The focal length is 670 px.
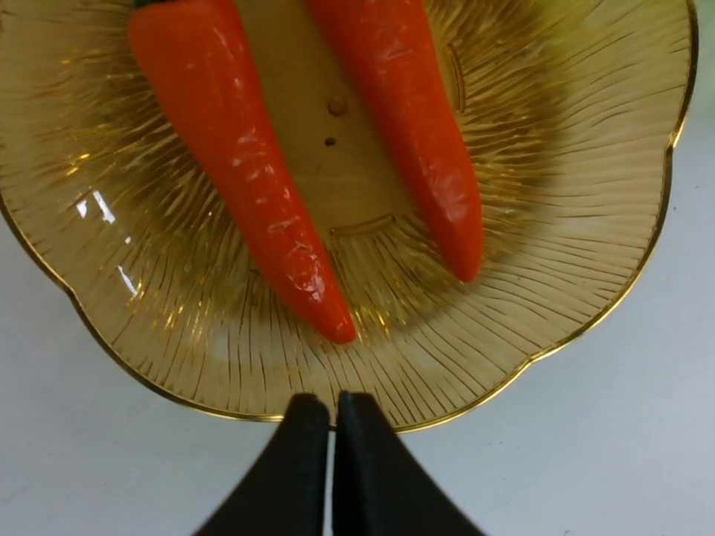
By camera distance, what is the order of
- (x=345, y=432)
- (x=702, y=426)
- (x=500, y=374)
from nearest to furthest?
(x=345, y=432), (x=500, y=374), (x=702, y=426)

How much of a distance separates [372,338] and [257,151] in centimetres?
9.1

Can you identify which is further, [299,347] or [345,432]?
[299,347]

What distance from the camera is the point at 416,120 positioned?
239 mm

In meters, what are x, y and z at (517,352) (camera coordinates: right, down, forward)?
(0.060, 0.032, 0.258)

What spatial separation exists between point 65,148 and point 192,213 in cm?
5.2

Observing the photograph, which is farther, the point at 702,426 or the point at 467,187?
the point at 702,426

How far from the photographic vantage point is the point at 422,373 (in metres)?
0.26

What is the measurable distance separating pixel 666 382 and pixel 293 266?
0.591ft

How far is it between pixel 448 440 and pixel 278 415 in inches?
3.56

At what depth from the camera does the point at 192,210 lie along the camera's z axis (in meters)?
0.27

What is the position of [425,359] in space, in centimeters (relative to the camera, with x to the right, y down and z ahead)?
(2.7, 3.6, 26.8)

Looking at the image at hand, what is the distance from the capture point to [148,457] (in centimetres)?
28.0

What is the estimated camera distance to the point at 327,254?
27.7cm

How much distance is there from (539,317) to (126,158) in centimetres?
17.0

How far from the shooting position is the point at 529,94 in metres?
0.28

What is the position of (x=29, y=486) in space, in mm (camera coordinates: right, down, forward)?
(-137, 92, 275)

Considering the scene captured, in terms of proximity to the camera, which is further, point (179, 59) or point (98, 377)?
point (98, 377)

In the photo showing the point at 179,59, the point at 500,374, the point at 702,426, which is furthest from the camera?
the point at 702,426

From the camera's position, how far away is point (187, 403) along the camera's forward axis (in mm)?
234

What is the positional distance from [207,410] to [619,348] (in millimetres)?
182

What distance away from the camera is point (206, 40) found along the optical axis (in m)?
0.22

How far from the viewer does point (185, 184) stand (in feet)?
0.86
